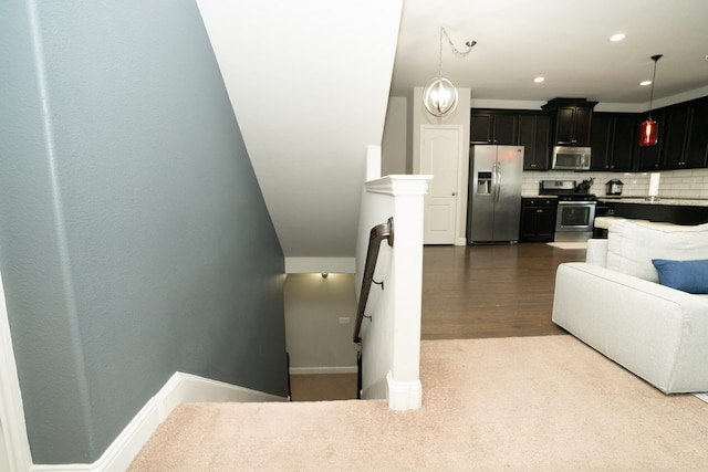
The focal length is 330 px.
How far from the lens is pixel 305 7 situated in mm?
1856

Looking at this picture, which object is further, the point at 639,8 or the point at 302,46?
the point at 639,8

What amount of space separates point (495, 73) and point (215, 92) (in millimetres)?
3981

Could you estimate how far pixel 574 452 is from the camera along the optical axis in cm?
122

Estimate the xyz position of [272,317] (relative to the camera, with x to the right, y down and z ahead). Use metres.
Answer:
(-0.92, 0.93, 3.76)

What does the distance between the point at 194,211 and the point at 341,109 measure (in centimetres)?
134

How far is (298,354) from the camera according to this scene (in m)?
5.93

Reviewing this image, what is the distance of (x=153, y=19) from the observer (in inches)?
51.8

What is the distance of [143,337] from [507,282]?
3289 mm

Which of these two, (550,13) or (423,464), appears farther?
(550,13)

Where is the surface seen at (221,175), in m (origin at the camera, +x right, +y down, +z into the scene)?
(-0.84, -0.39, 2.11)

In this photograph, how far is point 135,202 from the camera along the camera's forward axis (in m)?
1.18

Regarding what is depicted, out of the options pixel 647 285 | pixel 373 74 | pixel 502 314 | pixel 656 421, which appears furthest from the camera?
pixel 502 314

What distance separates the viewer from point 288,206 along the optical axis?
3.43 m

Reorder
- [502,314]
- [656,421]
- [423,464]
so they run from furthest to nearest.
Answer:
1. [502,314]
2. [656,421]
3. [423,464]

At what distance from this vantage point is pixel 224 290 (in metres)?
2.14

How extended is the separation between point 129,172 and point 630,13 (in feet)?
13.8

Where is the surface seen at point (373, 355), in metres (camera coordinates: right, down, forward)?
(0.14, 0.85, 2.36)

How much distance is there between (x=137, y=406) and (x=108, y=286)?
1.57ft

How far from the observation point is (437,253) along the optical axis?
500 centimetres

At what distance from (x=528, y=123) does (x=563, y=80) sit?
1111 millimetres

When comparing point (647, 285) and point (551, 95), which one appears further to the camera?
point (551, 95)

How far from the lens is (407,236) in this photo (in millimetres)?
1384
